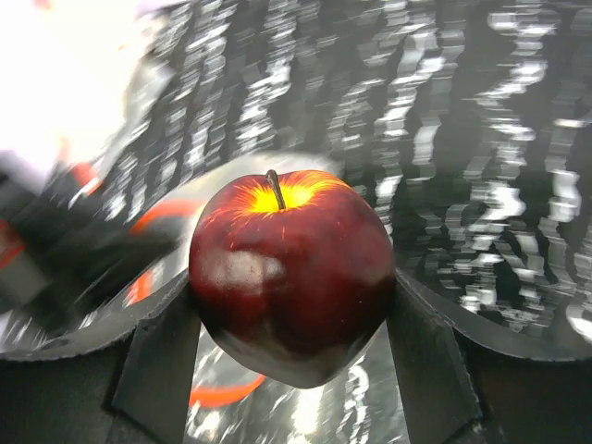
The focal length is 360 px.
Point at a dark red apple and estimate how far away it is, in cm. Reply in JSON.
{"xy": [292, 263], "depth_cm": 10.2}
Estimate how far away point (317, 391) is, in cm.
42.4
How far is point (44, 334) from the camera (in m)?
0.205
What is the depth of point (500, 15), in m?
0.421
